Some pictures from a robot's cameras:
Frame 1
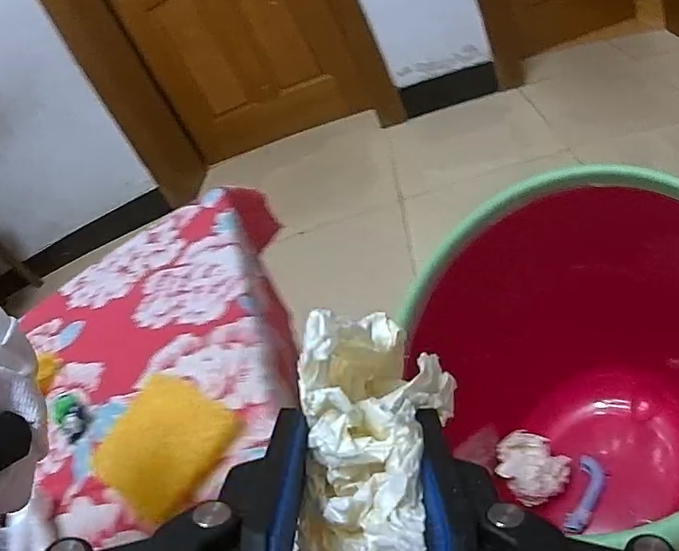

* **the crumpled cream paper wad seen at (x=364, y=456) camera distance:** 101 mm
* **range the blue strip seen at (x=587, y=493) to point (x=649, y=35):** 1988 mm
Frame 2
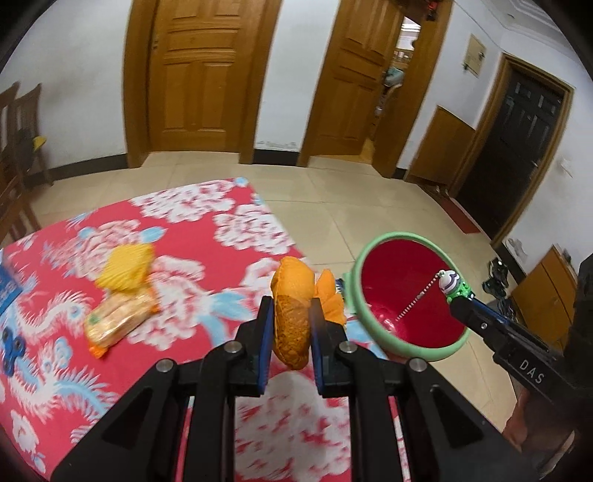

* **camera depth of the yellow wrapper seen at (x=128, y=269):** 197 mm
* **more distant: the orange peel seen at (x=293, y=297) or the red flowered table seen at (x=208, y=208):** the red flowered table
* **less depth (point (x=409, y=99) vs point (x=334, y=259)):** point (x=334, y=259)
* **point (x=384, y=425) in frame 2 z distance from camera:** 40 mm
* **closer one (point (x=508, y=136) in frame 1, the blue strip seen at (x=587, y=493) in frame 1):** the blue strip seen at (x=587, y=493) in frame 1
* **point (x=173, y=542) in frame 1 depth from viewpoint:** 67 mm
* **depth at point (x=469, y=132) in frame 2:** 1688 mm
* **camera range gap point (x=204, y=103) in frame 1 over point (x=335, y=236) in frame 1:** 543 mm
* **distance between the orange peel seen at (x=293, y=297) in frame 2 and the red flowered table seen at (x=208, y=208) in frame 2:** 279 mm
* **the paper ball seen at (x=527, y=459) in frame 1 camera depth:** 388 mm
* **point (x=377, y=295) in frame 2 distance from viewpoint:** 539 mm
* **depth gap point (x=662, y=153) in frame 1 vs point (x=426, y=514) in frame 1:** 982 mm
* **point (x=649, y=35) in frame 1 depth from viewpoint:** 1550 mm
